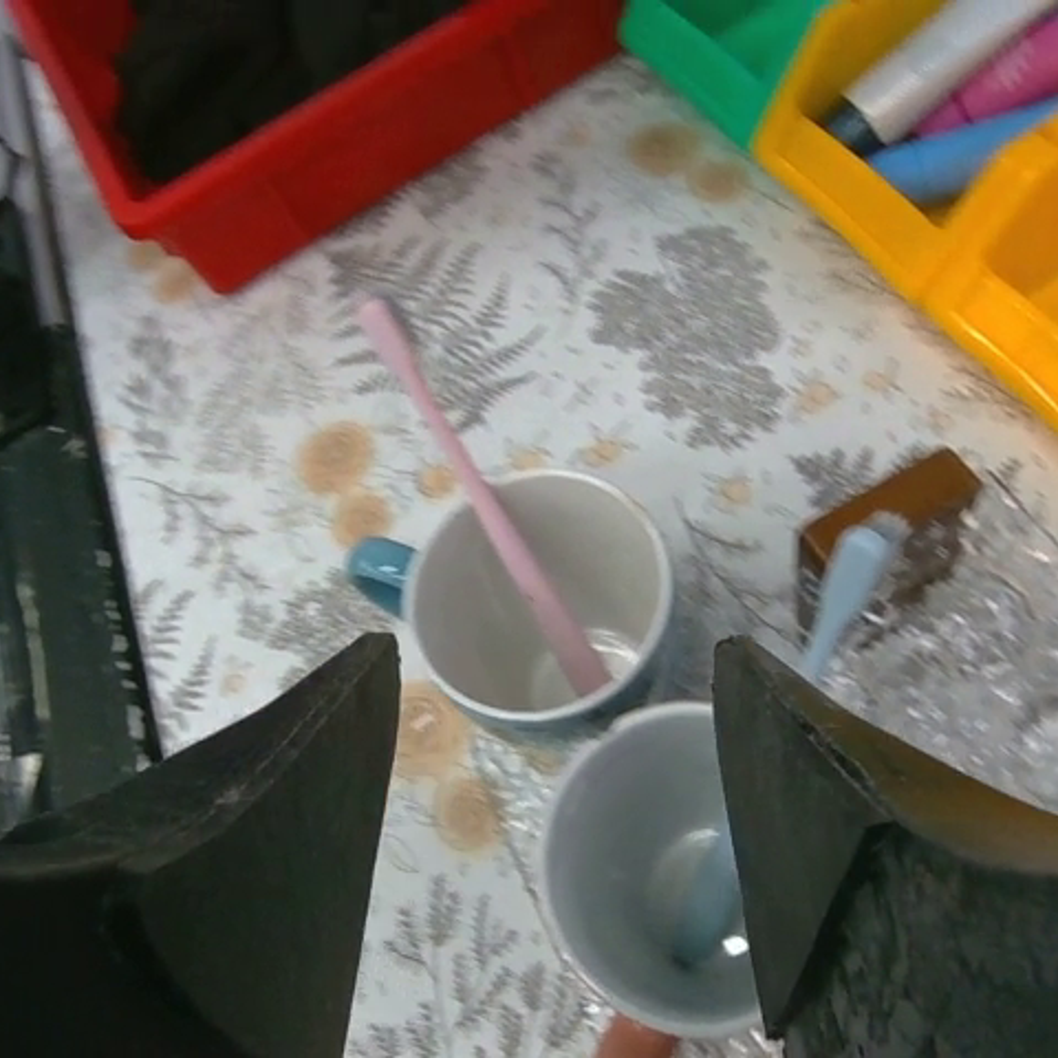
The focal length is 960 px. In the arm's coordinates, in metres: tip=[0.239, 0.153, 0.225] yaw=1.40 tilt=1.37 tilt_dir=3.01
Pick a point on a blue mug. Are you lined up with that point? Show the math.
Blue mug: at (437, 585)
Going straight down, the gripper lands at: (688, 862)
Gap right in the image ≈ -0.067 m
Gap up in the image ≈ 0.076 m
Image right, in the arm's axes = (cos(yaw), sin(yaw)) = (cos(1.40), sin(1.40)) = (0.170, 0.985)
Image up, in the arm's axes = (-sin(yaw), cos(yaw)) = (-0.985, 0.170)
Move = gap right × image right + gap up × image up = -0.067 × (0.170, 0.985) + 0.076 × (-0.985, 0.170) = (-0.086, -0.053) m
Goal = tip + move = (0.239, 0.153) + (-0.086, -0.053) = (0.153, 0.100) m
Length of the move = √((-0.086)² + (-0.053)²) = 0.101 m
Lined up (within 0.02 m)? 0.101 ≥ 0.02, so no
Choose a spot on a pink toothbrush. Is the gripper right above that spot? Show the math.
Pink toothbrush: at (580, 662)
Going straight down, the gripper lands at: (688, 862)
Gap right in the image ≈ -0.031 m
Gap up in the image ≈ 0.064 m
Image right, in the arm's axes = (cos(yaw), sin(yaw)) = (cos(1.40), sin(1.40)) = (0.170, 0.985)
Image up, in the arm's axes = (-sin(yaw), cos(yaw)) = (-0.985, 0.170)
Move = gap right × image right + gap up × image up = -0.031 × (0.170, 0.985) + 0.064 × (-0.985, 0.170) = (-0.068, -0.020) m
Goal = tip + move = (0.239, 0.153) + (-0.068, -0.020) = (0.171, 0.133) m
Length of the move = √((-0.068)² + (-0.020)²) = 0.071 m
Lined up (within 0.02 m)? 0.071 ≥ 0.02, so no
